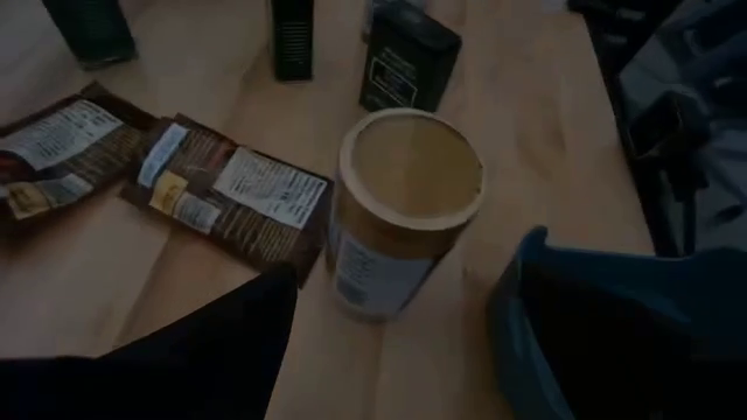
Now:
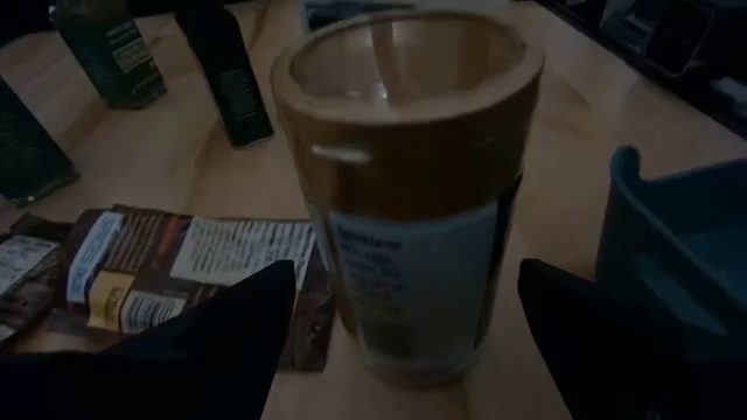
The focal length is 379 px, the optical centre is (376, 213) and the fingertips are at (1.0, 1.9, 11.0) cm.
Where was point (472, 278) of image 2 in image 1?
[407, 283]
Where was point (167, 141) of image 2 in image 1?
[218, 47]
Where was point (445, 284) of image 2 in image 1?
[391, 282]
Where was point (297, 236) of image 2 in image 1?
[309, 186]
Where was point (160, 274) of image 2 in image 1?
[206, 185]
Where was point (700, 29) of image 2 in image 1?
[671, 129]
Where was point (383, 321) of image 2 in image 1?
[351, 283]
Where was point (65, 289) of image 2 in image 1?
[138, 175]
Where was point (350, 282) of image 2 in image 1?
[341, 261]
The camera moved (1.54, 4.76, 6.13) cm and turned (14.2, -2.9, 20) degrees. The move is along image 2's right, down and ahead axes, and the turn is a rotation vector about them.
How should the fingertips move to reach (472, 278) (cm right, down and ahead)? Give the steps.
Match in image 1: (407, 283)
Lens distortion: small
With the camera's turn undone = (407, 283) rotated by (-14.2, 2.9, -20) degrees = (470, 366)
Shift in y = 366 - 278 = 88 px
Pixels from centre = 366 - 213 = 153 px
Depth = (focal length * move down - pixels from centre * move ahead) / shift = (379 * 4.76 - 153 * 6.13) / 88 = (1804.04 - 937.89) / 88 = 866.15 / 88 = 9.8 cm
Right of the camera = (x - centre x) * depth / focal length = (472 - 376) * 9.8 / 379 = 2.5 cm
Down from the camera = (y - centre y) * depth / focal length = (278 - 213) * 9.8 / 379 = 1.7 cm
From the fingertips = (right, down, depth) - fingertips = (2.5, 1.7, 9.8) - (1.0, 1.9, 11.0) = (1.5, -0.2, -1.2) cm
Would the fingertips close on that exact spot? yes
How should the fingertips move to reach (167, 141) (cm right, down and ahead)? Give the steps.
Match in image 1: (218, 47)
Lens distortion: small
With the camera's turn undone = (218, 47) rotated by (-14.2, 2.9, -20) degrees = (220, 205)
Shift in y = 205 - 141 = 64 px
Pixels from centre = 205 - 213 = -8 px
Depth = (focal length * move down - pixels from centre * move ahead) / shift = (379 * 4.76 - (-8) * 6.13) / 64 = (1804.04 - (-49.04)) / 64 = 1853.08 / 64 = 29.0 cm
Right of the camera ~ -16.2 cm
Down from the camera ~ -5.5 cm
From the fingertips = (right, down, depth) - fingertips = (-16.2, -5.5, 29.0) - (1.0, 1.9, 11.0) = (-17.2, -7.4, 18.0) cm
Would the fingertips close on that exact spot? no
